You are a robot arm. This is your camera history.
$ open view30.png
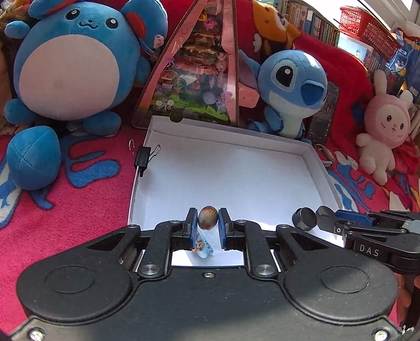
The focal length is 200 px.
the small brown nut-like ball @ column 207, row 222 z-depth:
145 millimeters.
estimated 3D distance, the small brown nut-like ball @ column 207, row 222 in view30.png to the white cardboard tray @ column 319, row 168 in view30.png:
272 millimeters.
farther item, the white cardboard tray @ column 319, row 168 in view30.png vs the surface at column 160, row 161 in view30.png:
The white cardboard tray @ column 319, row 168 in view30.png.
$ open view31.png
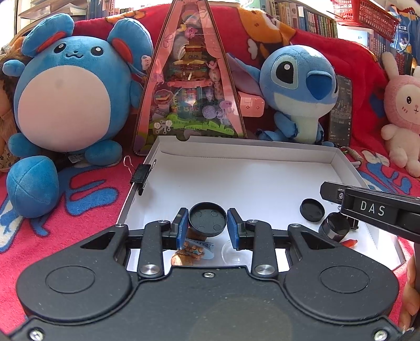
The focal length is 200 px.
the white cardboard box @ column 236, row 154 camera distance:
290 millimeters.
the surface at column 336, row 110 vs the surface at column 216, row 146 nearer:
The surface at column 216, row 146.
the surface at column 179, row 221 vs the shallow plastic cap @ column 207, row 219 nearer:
The surface at column 179, row 221.
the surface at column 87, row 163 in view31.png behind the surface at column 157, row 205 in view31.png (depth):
56 millimeters.
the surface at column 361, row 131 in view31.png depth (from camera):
370 millimeters.
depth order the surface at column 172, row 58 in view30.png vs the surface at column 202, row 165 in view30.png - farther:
The surface at column 202, row 165 in view30.png.
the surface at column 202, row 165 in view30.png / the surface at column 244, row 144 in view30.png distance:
97 millimeters.
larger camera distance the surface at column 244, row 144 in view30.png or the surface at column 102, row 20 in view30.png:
The surface at column 244, row 144 in view30.png.
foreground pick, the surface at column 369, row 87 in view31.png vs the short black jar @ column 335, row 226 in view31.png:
The short black jar @ column 335, row 226 in view31.png.
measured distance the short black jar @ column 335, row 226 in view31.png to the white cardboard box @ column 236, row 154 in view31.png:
172 millimeters.
